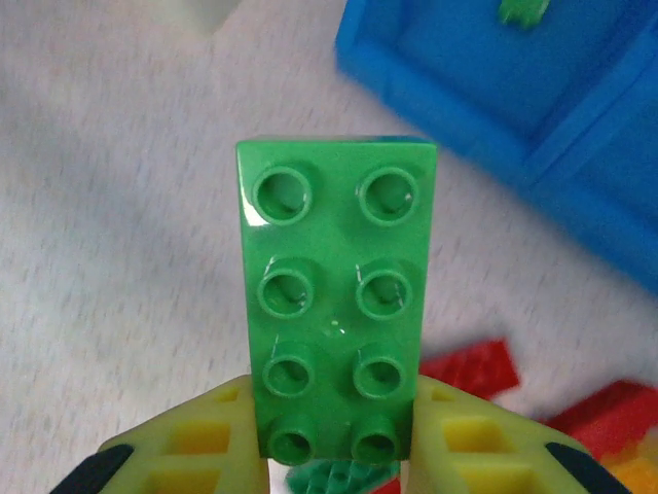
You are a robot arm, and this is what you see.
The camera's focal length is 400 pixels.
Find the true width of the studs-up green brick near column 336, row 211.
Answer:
The estimated width of the studs-up green brick near column 336, row 211 is 32 mm.
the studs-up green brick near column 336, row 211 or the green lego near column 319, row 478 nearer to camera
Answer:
Comparing how far the studs-up green brick near column 336, row 211 and the green lego near column 319, row 478 are from the camera, the nearer is the studs-up green brick.
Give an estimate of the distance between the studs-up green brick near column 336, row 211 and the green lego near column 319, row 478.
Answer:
The segment joining the studs-up green brick near column 336, row 211 and the green lego near column 319, row 478 has a length of 231 mm.
